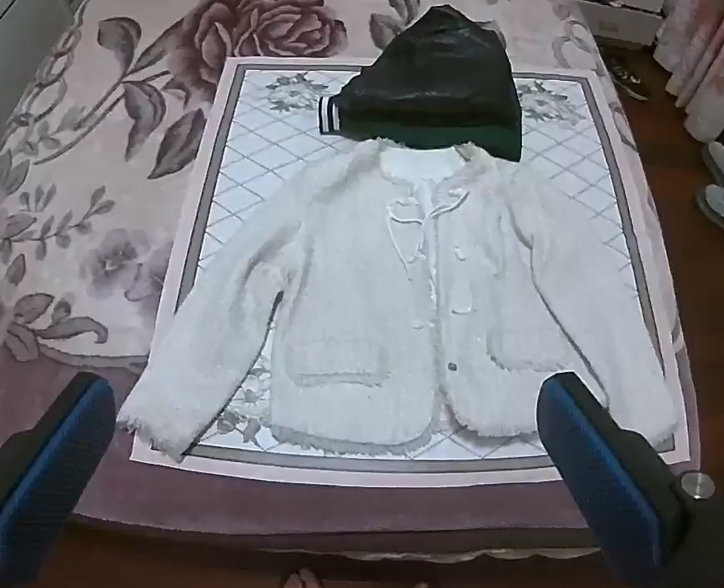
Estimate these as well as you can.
Let me know the depth of point column 259, row 373. Report lengths in centimeters. Roughly is fine. Leave out the unit.
73
If I drew a straight line from point column 88, row 329 to point column 284, row 92, how long would it be (centimeters)? Roughly is fine. Leave out the unit.
60
Tell me the distance from the viewpoint to point column 88, row 329. Report lengths in centimeters. Roughly is fine. Leave out the unit.
75
Tell me how far into the scene point column 67, row 10 sits, measured from the camera. Report lengths in centimeters. Roughly is fine. Leave out the unit.
162
What's the camera's distance to point column 401, row 282 (centimeters)? Roughly is fine. Leave out the unit.
79
Please compare point column 501, row 395 and point column 284, row 92 and say which is nearer to the camera.
point column 501, row 395
